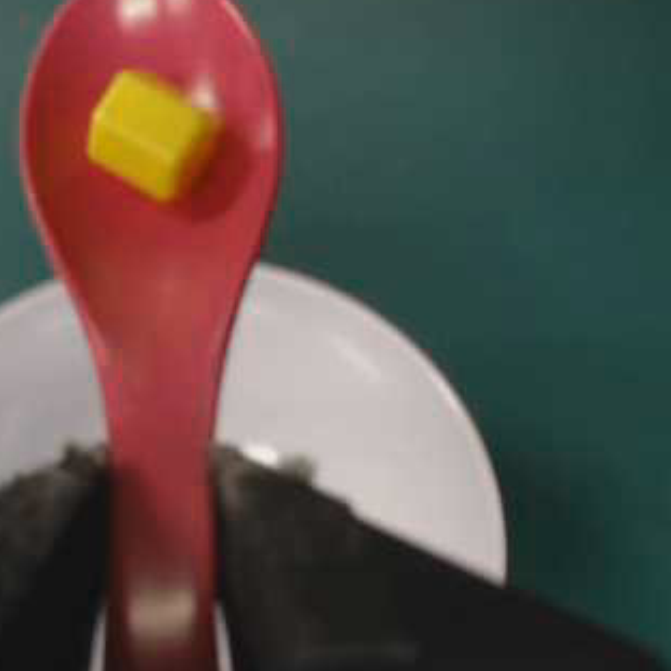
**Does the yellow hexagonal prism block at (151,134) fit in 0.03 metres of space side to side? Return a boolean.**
true

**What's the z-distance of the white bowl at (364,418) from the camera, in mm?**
351

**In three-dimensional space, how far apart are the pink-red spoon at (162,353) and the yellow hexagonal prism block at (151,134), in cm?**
3

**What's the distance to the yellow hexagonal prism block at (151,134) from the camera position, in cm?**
17

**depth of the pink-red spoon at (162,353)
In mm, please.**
158

